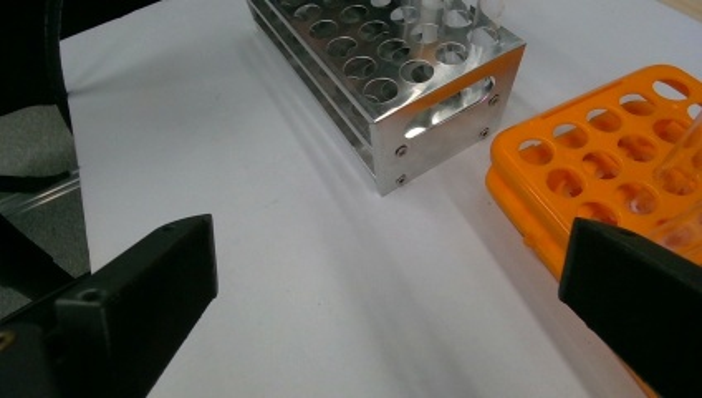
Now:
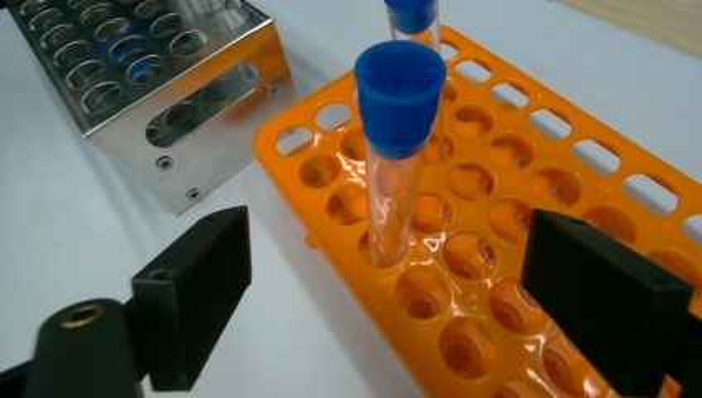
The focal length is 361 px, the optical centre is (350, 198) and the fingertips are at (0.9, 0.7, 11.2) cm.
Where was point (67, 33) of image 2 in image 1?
[332, 28]
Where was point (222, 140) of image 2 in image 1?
[442, 138]
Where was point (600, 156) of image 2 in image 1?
out of view
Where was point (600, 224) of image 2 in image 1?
out of view
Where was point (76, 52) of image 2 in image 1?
[345, 46]
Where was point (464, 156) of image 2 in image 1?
out of view
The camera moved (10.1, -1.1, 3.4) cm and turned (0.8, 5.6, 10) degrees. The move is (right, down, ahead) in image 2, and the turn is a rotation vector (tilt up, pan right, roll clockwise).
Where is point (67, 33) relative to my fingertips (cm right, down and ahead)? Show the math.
In image 1: (332, 28)
Lens distortion: small
Corrected for the turn = (332, 28) rotated by (-0.8, -5.6, -10) degrees = (268, 41)
Disparity in x = 268 - 67 = 201 px
Pixels from centre = 268 - 350 = -82 px
Depth = (focal length * move right - pixels from centre * move ahead) / disparity = (361 * 10.1 - (-82) * 3.4) / 201 = (3646.1 - (-278.8)) / 201 = 3924.9 / 201 = 19.5 cm
Right of the camera ~ -15.5 cm
Down from the camera ~ -9.0 cm
From the fingertips = (right, down, depth) - fingertips = (-15.5, -9.0, 19.5) - (0.9, 0.7, 11.2) = (-16.4, -9.7, 8.3) cm
Between the fingers? no
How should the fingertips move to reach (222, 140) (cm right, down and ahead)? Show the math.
In image 1: (442, 138)
Lens distortion: small
Corrected for the turn = (442, 138) rotated by (-0.8, -5.6, -10) degrees = (394, 132)
Disparity in x = 394 - 222 = 172 px
Pixels from centre = 394 - 350 = 44 px
Depth = (focal length * move right - pixels from centre * move ahead) / disparity = (361 * 10.1 - 44 * 3.4) / 172 = (3646.1 - 149.6) / 172 = 3496.5 / 172 = 20.3 cm
Right of the camera = (x - centre x) * depth / focal length = (222 - 350) * 20.3 / 361 = -7.2 cm
Down from the camera = (y - centre y) * depth / focal length = (140 - 198) * 20.3 / 361 = -3.3 cm
From the fingertips = (right, down, depth) - fingertips = (-7.2, -3.3, 20.3) - (0.9, 0.7, 11.2) = (-8.1, -4.0, 9.1) cm
Between the fingers? no
